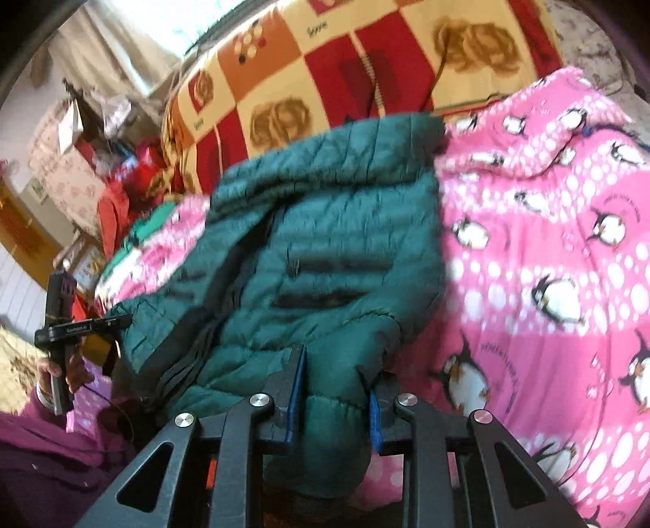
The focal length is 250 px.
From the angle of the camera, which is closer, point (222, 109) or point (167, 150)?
point (222, 109)

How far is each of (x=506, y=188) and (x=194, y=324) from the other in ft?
1.37

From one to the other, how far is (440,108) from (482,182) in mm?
211

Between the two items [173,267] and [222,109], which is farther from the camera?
[222,109]

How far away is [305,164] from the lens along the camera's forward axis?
12.99 inches

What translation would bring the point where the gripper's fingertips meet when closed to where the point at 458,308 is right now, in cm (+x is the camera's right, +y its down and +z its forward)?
(10.0, -2.1, 4.7)

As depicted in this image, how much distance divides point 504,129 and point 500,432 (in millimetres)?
425

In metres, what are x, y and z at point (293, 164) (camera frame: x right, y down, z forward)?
(-0.049, -0.182, 0.334)

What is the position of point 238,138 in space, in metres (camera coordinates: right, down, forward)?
(-0.257, -0.433, 0.597)

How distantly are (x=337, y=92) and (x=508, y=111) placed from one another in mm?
347

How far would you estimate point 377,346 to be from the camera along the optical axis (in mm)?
102

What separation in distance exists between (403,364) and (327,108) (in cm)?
53.1

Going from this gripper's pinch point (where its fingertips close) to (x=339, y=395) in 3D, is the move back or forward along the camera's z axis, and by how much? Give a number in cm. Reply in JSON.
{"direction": "back", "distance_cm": 4.4}

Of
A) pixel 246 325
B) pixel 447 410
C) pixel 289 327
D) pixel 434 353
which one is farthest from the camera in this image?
pixel 246 325

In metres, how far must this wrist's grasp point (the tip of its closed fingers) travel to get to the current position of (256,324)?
0.12

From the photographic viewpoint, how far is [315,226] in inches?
10.94

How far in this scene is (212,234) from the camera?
0.42 meters

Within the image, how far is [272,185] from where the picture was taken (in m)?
0.37

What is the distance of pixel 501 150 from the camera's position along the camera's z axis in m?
0.27

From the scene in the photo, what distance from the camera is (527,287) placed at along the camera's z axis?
16.0cm

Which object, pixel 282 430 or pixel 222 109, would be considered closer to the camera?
pixel 282 430

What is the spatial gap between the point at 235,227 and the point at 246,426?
37.2 centimetres

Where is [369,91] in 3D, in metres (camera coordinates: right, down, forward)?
(0.085, -0.402, 0.391)

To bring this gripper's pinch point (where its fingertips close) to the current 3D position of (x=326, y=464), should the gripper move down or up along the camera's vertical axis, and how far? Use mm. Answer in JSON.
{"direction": "down", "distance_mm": 27}

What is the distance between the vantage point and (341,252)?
0.24 metres

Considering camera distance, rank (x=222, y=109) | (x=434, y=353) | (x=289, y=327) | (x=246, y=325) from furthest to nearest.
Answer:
(x=222, y=109)
(x=246, y=325)
(x=289, y=327)
(x=434, y=353)

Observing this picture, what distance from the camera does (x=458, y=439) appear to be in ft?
0.20
